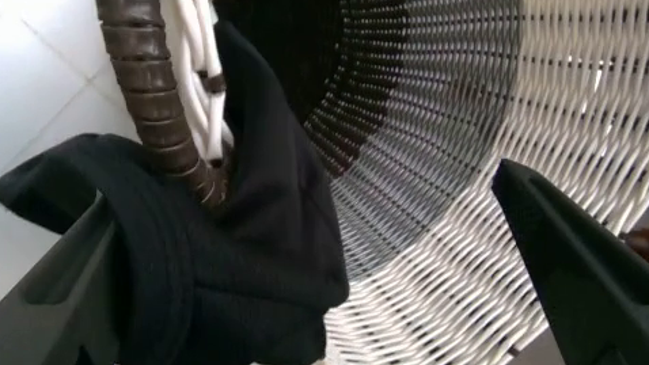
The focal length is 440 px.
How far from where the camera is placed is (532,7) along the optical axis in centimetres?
40.3

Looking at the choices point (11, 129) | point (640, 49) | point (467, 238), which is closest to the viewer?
point (640, 49)

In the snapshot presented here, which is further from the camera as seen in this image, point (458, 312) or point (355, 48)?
point (355, 48)

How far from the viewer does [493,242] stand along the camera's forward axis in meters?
0.406

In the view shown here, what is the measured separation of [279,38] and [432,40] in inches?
7.09

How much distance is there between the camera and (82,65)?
20.73 inches

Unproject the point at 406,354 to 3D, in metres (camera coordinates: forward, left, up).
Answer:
(0.362, -0.066, -0.139)

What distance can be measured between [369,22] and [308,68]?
0.093 metres

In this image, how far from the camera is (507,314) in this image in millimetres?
362

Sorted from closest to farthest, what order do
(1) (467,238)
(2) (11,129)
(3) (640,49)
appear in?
(3) (640,49) → (1) (467,238) → (2) (11,129)

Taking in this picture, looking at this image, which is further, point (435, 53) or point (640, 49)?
point (435, 53)

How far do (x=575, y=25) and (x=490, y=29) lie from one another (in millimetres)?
80

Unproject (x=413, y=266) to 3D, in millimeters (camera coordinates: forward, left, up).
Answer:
(433, -85, -81)

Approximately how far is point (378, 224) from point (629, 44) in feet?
0.879

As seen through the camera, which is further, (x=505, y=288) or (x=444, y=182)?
(x=444, y=182)

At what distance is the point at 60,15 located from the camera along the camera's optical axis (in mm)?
498

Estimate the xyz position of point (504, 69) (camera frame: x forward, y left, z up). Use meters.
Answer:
(0.442, -0.174, 0.110)

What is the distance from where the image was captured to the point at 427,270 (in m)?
0.424

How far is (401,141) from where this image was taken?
53.3 cm

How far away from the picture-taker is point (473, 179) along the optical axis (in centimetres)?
45.4

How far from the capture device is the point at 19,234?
54.3cm

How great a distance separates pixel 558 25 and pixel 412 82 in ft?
0.567

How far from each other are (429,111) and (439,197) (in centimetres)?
10.5
